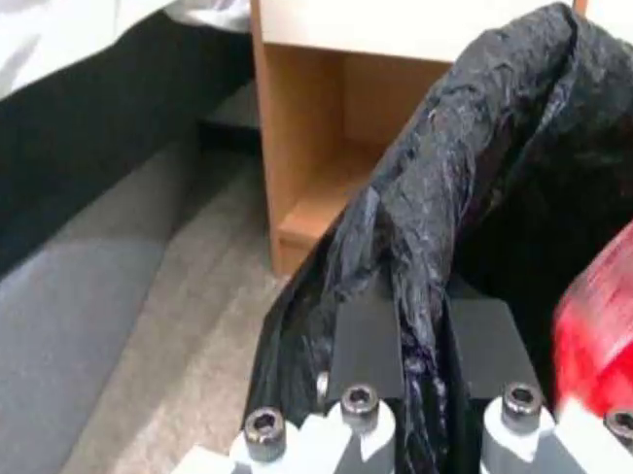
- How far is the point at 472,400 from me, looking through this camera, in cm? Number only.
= 9.0
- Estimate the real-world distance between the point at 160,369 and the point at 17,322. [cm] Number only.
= 19.1
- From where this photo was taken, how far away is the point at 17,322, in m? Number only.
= 0.477
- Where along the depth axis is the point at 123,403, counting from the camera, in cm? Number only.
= 60.1
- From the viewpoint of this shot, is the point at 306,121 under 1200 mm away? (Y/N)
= Y
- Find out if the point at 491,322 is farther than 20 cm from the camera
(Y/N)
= N
